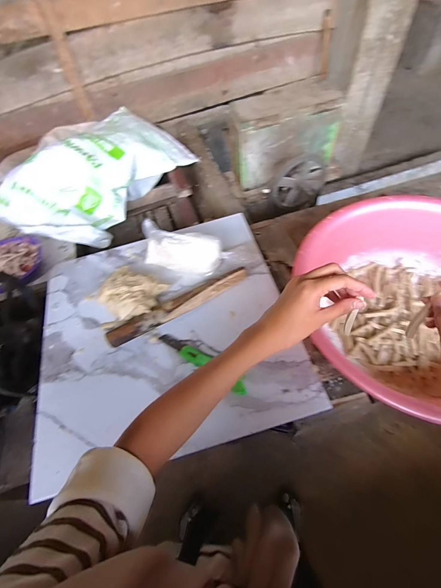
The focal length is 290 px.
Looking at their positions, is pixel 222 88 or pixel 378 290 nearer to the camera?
pixel 378 290

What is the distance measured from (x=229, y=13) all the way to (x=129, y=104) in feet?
1.92

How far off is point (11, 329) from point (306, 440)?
1.12 m

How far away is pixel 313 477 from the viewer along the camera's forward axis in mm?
1195

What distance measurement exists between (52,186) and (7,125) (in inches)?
22.61

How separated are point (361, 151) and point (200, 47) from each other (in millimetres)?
1119

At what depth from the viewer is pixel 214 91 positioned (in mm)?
1504

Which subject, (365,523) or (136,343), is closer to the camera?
(136,343)

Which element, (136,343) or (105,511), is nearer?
(105,511)

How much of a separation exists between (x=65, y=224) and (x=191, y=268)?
2.181 ft

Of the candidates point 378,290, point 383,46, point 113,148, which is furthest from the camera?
point 383,46

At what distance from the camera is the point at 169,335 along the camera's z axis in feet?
1.90

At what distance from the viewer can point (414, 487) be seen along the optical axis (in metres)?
1.04

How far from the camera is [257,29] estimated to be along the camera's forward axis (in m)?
1.36

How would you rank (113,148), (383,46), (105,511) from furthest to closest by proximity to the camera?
1. (383,46)
2. (113,148)
3. (105,511)

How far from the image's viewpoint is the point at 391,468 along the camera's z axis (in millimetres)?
1127

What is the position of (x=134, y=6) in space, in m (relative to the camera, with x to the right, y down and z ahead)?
(-0.341, -1.141, 1.157)

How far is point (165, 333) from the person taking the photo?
57.7cm

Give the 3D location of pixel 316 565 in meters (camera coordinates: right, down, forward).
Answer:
(0.350, 0.984, 1.059)

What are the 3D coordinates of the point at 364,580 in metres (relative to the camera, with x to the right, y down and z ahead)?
(0.482, 0.957, 0.976)

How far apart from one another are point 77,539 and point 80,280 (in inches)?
21.91

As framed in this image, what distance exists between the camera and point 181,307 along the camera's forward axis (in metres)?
0.58

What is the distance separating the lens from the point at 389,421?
47.49 inches
